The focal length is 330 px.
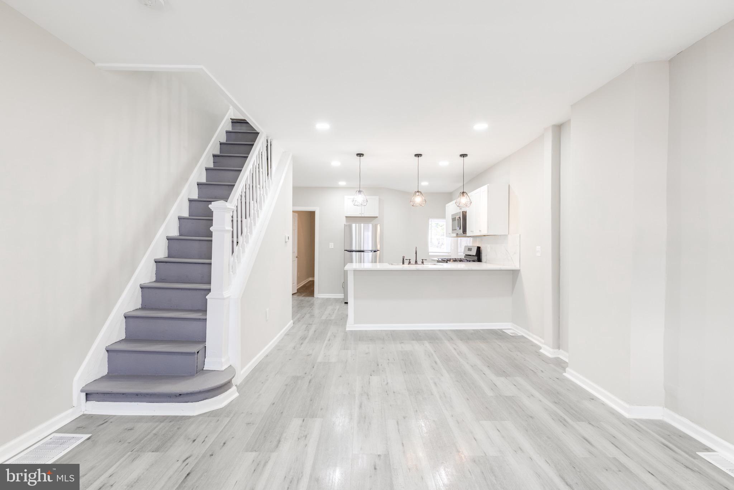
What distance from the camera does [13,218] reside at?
1.89 meters

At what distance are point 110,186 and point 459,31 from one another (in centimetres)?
280

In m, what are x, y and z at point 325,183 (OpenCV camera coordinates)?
(-0.88, -1.30, 6.98)

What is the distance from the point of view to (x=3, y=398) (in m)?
1.82

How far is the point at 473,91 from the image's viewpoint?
110 inches

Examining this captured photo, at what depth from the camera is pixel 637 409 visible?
235 cm

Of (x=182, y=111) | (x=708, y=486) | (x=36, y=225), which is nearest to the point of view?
(x=708, y=486)

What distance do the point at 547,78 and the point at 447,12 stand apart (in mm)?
1215

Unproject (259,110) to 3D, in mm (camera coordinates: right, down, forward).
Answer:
(-1064, -1332, 3270)

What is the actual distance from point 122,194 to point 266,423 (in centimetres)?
219

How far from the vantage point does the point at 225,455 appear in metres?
1.92

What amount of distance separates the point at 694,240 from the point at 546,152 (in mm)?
1878

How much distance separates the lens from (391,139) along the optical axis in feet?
13.5

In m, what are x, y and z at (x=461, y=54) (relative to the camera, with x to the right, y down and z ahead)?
(0.65, -1.30, 2.26)

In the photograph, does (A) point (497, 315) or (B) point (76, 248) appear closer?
(B) point (76, 248)

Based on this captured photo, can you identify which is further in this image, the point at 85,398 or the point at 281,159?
the point at 281,159

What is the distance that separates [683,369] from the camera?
221cm

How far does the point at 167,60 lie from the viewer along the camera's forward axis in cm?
243

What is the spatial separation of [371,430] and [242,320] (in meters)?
1.51

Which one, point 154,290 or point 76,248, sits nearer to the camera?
point 76,248

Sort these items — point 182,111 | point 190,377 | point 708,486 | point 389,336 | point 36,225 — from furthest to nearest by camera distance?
1. point 389,336
2. point 182,111
3. point 190,377
4. point 36,225
5. point 708,486

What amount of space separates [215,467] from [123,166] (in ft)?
7.97

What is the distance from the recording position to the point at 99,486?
1.64 metres
